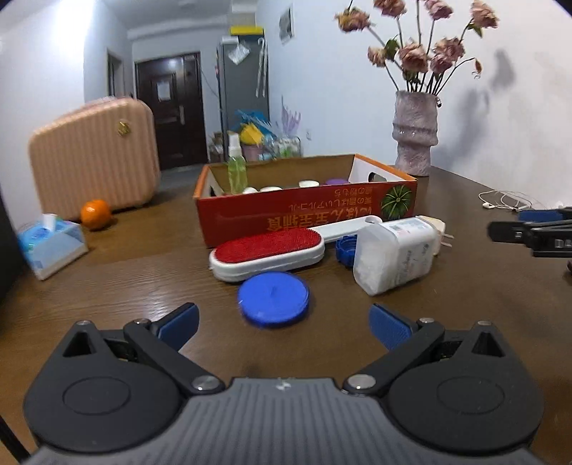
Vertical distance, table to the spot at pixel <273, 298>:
15 millimetres
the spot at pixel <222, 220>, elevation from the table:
40 millimetres
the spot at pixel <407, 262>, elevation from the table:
36 millimetres
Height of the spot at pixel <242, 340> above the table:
0 millimetres
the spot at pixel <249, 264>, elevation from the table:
24 millimetres
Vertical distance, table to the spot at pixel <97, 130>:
187 millimetres
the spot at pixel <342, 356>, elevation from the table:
0 millimetres
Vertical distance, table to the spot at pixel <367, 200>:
46 millimetres
